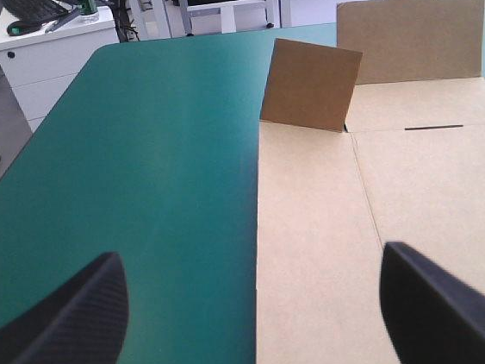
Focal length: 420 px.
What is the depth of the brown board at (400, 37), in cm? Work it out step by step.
Real size ≈ 16.8 cm
Opposite edges: (338, 41), (481, 33)
Apparent size = √((481 − 338)² + (41 − 33)²) = 143 px
Distance from the camera = focal length × real size ÷ apparent size = 420 × 16.8 ÷ 143 = 49.3 cm
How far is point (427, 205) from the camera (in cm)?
36.8
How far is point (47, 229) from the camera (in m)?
0.39
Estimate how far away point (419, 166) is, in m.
0.41
